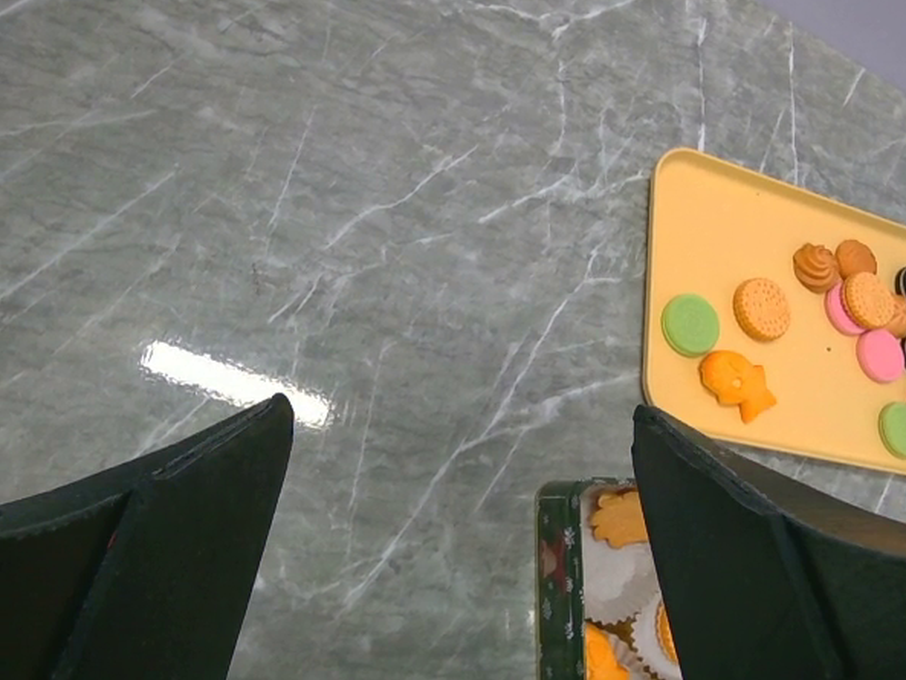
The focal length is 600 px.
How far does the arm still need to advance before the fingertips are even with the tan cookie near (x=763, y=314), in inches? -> Estimated 8.8 inches.
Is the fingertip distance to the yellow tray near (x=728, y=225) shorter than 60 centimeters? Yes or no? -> yes
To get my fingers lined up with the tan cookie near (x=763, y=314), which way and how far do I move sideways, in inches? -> About 8.3 inches to the right, I think.
